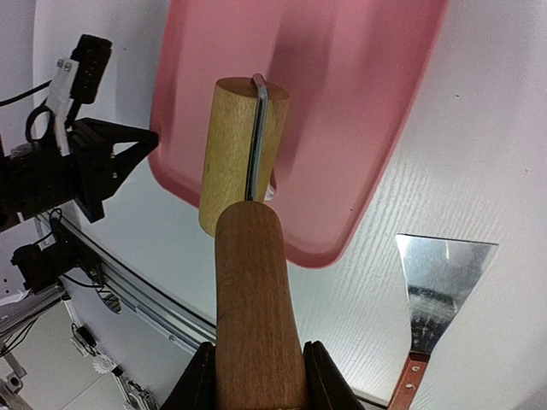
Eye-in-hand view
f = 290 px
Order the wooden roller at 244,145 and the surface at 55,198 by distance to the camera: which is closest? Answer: The wooden roller at 244,145.
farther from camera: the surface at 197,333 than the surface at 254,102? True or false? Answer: True.
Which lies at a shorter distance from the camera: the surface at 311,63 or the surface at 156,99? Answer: The surface at 311,63.
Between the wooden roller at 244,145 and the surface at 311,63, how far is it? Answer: Approximately 10.1 centimetres.
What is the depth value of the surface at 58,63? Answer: Approximately 17.8 centimetres.
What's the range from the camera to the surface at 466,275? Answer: Approximately 19.6 centimetres.
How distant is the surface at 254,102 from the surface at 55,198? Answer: Approximately 18.8 centimetres.
